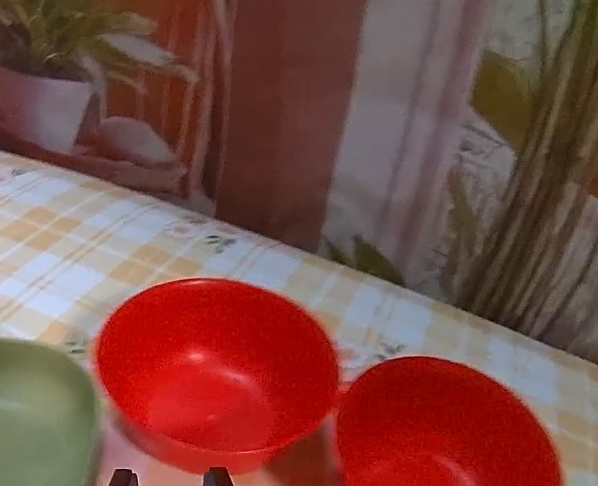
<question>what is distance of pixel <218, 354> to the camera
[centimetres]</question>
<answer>31.3cm.</answer>
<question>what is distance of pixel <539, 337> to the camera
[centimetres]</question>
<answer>48.4cm.</answer>
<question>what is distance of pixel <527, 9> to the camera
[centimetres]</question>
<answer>38.4cm.</answer>
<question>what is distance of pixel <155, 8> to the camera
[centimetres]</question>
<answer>48.9cm.</answer>
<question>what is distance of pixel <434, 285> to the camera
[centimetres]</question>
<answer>52.1cm.</answer>
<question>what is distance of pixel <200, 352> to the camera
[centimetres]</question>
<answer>31.2cm.</answer>
